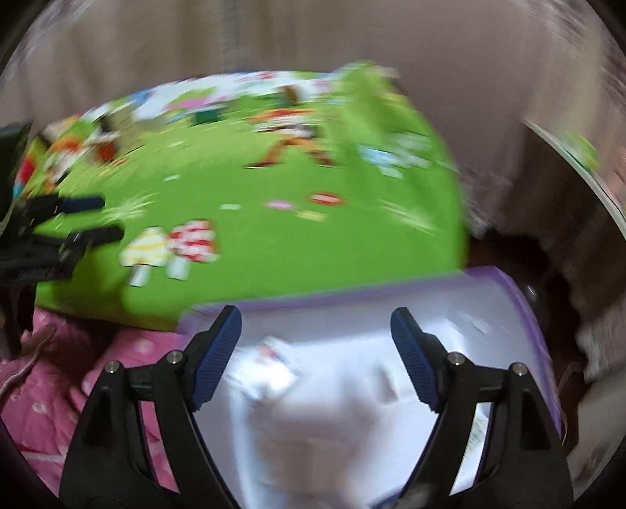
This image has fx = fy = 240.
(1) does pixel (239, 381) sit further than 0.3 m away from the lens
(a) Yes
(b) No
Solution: b
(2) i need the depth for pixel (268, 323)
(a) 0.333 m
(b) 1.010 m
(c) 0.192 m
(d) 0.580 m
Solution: c
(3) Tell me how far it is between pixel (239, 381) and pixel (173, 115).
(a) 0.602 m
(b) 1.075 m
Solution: a
